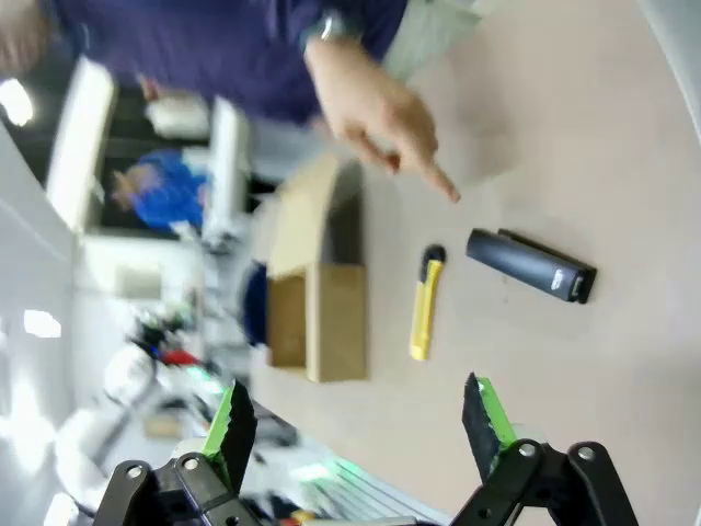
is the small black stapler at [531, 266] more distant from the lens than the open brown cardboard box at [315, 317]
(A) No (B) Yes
A
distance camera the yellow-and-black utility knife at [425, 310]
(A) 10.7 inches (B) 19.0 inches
B
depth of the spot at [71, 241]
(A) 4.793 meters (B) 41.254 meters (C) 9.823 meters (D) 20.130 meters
A
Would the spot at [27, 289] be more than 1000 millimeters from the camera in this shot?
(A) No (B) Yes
B
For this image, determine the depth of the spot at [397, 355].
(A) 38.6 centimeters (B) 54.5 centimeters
B
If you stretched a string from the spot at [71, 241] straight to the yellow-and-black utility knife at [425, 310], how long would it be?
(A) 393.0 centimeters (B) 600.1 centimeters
B
